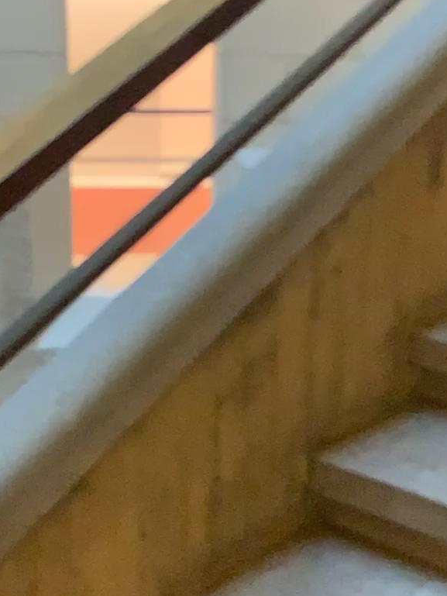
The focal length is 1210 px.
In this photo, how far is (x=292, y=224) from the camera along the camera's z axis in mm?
2074

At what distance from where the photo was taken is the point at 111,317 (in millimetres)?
1993

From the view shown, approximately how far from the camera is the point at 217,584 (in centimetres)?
201

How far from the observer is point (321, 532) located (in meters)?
2.18

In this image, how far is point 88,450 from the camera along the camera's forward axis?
1758 mm

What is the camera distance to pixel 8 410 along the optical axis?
1.88 meters

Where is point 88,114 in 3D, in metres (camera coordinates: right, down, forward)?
(-0.19, -0.26, 1.72)

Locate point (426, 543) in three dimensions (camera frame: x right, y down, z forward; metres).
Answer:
(0.34, 0.41, 2.03)

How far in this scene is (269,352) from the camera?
2.03 m

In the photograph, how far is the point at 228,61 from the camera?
2.05 metres

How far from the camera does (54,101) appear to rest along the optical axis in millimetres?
1711
